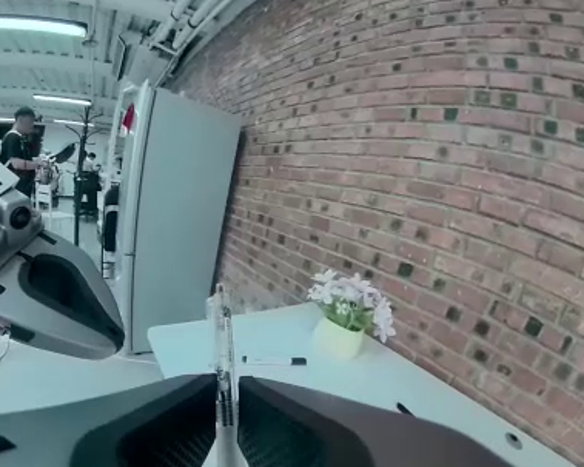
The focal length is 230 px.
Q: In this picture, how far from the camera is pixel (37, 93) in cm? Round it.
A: About 269 centimetres.
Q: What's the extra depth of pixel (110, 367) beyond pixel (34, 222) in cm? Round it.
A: My estimate is 83 centimetres.
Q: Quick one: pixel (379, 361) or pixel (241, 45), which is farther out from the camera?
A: Pixel (241, 45) is further.
